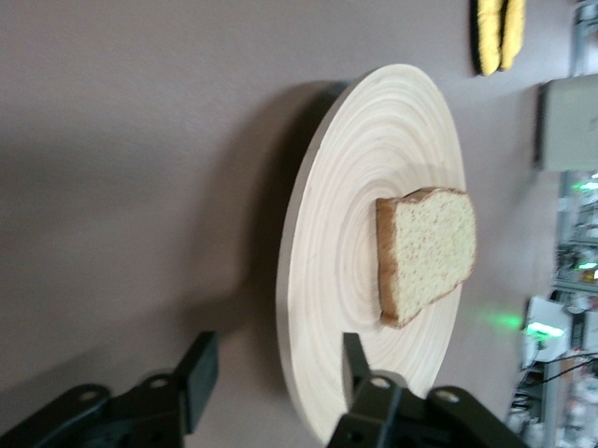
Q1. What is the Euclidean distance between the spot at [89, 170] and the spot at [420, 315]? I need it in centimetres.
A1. ~32.9 cm

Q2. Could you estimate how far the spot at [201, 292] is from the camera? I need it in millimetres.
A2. ~201 mm

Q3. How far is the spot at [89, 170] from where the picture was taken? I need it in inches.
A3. ~6.0 in

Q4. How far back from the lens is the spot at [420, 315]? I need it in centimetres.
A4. ~37.4 cm

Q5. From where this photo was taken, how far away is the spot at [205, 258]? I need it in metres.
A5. ~0.201 m

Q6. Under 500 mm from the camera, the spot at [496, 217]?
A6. no

